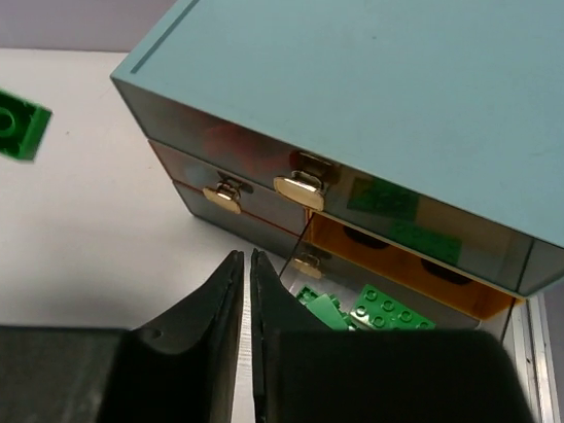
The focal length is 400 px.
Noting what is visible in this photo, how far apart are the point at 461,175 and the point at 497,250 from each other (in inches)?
2.09

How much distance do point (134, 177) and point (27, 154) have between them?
337 mm

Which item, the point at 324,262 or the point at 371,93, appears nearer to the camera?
the point at 371,93

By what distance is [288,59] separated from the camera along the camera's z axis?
29.2cm

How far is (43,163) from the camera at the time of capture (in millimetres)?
558

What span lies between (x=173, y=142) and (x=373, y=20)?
18.6cm

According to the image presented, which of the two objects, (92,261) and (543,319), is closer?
(543,319)

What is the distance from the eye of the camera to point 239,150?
0.30m

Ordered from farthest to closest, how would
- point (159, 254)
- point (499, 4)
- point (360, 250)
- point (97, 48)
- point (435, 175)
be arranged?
point (97, 48)
point (159, 254)
point (360, 250)
point (499, 4)
point (435, 175)

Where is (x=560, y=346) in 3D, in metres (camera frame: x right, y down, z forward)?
(0.275, 0.133, 0.404)

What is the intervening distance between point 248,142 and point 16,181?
438mm

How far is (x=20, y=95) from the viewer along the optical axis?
2.048 feet

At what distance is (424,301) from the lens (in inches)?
14.80

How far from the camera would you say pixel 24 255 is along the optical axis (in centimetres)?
49.3

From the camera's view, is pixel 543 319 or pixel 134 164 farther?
pixel 134 164

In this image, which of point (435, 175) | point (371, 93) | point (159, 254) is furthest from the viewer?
point (159, 254)

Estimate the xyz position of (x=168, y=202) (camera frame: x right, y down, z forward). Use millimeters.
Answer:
(-147, -12, 513)

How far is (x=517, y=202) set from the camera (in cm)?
22.7

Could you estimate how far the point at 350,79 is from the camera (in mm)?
278

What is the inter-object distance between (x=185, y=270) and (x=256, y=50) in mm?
271

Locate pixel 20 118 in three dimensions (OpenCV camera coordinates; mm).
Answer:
(-135, -48, 200)

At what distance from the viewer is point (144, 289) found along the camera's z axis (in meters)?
0.46

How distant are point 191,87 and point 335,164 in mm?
117
